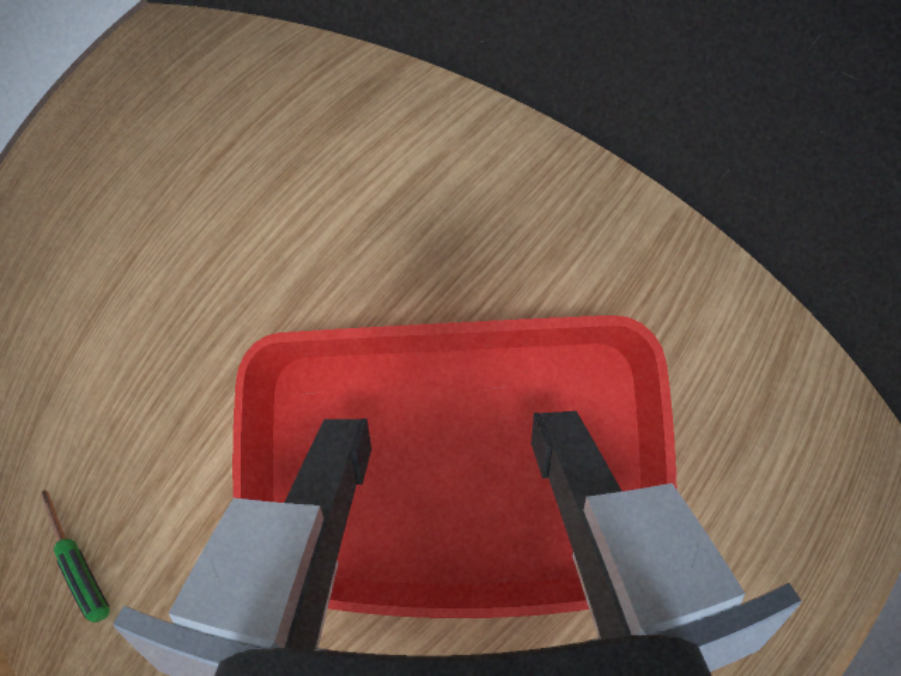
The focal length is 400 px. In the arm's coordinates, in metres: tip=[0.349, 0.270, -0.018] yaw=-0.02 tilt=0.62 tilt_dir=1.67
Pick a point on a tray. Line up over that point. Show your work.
Tray: at (455, 449)
Where the gripper would land if lowered straight down: (457, 434)
Error right in the image: about -0.001 m
Error up in the image: about -0.006 m
Image right, in the arm's axes = (cos(yaw), sin(yaw)) = (cos(-0.02), sin(-0.02)) = (1.000, -0.020)
Image up, in the arm's axes = (-sin(yaw), cos(yaw)) = (0.020, 1.000)
Move = error right * image right + error up * image up = -0.001 * (1.000, -0.020) + (-0.006) * (0.020, 1.000) = (-0.001, -0.006) m
Target = tip + move = (0.349, 0.270) + (-0.001, -0.006) = (0.348, 0.264) m
Length of the move = sqrt((-0.001)^2 + (-0.006)^2) = 0.006 m
Lined up to begin with (within 0.02 m)? 0.006 < 0.02, so yes
